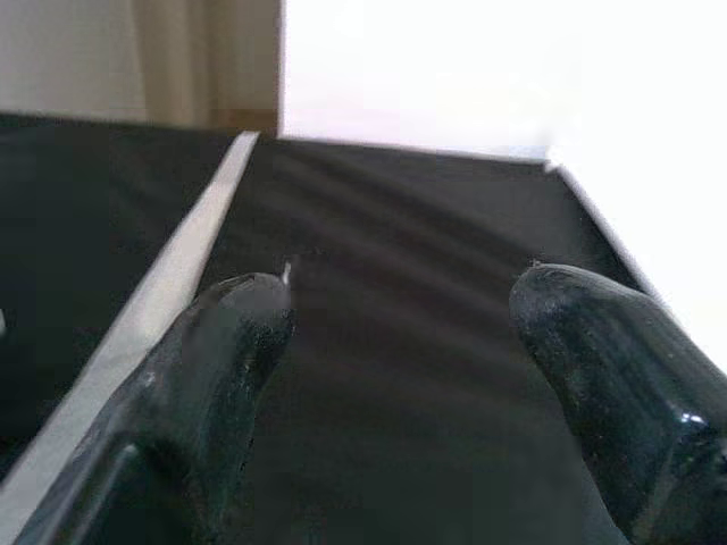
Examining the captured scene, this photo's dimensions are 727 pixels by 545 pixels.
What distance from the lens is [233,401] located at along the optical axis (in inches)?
2.65

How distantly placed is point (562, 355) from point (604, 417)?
13 millimetres

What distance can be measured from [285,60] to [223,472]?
0.628 metres

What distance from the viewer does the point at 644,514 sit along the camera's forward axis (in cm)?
6.2

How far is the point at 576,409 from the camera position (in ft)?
0.244

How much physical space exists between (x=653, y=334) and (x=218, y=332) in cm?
6.3

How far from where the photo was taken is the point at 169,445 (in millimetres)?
56

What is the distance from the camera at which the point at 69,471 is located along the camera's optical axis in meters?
0.055

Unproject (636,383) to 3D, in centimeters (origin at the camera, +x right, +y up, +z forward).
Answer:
(3.7, -1.6, 6.3)

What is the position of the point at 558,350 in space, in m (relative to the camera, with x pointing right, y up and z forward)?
(0.034, -0.014, 0.080)

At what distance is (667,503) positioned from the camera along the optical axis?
0.059m

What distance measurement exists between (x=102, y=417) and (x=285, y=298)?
0.042 metres

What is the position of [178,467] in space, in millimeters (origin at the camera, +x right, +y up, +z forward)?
(-23, -25, 57)

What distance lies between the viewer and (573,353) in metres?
0.075

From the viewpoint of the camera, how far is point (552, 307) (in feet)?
0.271

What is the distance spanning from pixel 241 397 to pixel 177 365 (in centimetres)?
1.2

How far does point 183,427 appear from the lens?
5.7 centimetres

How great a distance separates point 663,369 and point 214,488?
0.063m
